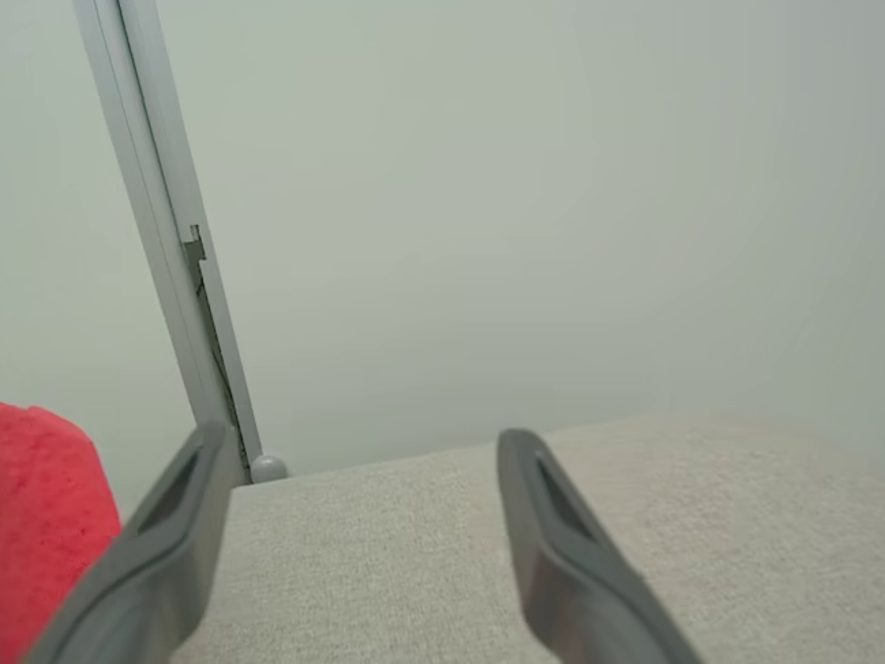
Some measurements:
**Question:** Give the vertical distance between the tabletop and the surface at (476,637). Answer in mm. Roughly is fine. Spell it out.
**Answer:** zero millimetres

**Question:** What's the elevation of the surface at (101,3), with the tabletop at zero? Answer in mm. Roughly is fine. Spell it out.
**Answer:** three hundred twenty-four millimetres

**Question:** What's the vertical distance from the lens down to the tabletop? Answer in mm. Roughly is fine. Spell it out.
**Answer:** two hundred four millimetres

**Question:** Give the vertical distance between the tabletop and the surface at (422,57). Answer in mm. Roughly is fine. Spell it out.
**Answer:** two hundred forty-seven millimetres

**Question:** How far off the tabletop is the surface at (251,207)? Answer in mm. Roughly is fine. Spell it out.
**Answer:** one hundred forty millimetres

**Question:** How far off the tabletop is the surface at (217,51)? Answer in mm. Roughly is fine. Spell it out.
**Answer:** two hundred seventy-four millimetres

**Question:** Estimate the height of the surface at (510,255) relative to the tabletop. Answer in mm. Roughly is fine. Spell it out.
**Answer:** sixty-five millimetres

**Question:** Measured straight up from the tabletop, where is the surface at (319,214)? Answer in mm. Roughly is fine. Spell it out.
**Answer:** one hundred twenty-six millimetres

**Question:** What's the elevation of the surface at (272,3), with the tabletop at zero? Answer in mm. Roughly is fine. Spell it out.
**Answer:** three hundred four millimetres

